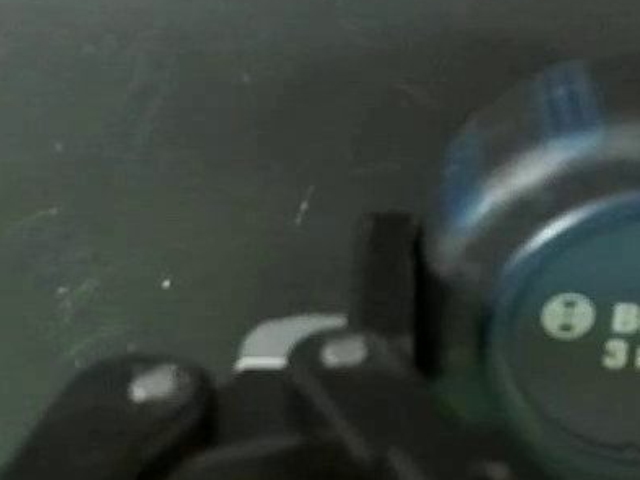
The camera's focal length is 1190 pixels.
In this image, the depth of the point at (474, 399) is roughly 6.1 in.
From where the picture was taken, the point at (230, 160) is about 8.0 in away.
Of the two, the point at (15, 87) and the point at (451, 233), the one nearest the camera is the point at (451, 233).
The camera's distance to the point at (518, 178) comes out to 5.6 in.
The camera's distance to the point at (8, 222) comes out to 8.5 in.
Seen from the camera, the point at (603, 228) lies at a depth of 5.5 in.
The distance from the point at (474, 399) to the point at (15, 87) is 3.8 in.
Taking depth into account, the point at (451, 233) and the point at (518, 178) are 0.4 in apart.
